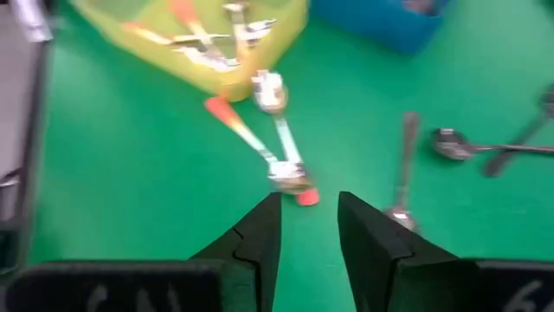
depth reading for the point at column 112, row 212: 30.0 centimeters
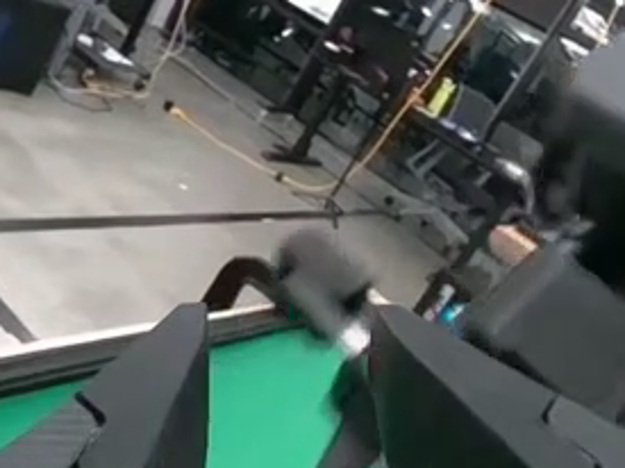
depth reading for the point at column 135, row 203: 294.1 centimeters
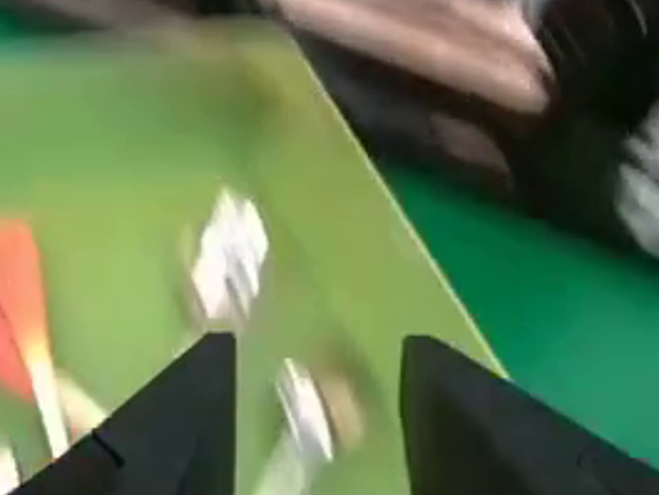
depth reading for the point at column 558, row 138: 38.4 centimeters
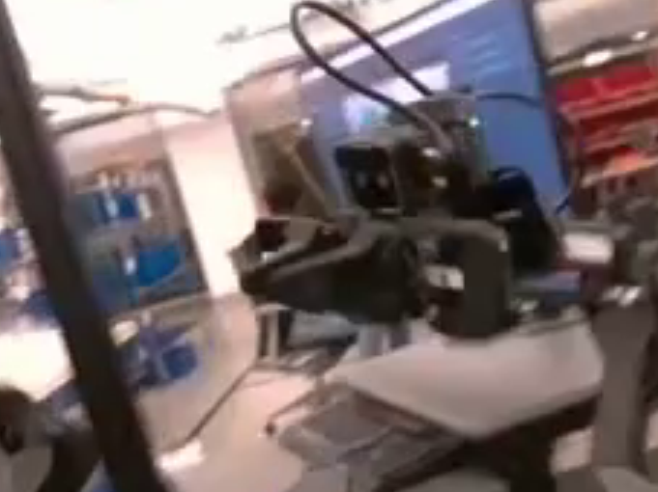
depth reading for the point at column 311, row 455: 141.0 centimeters
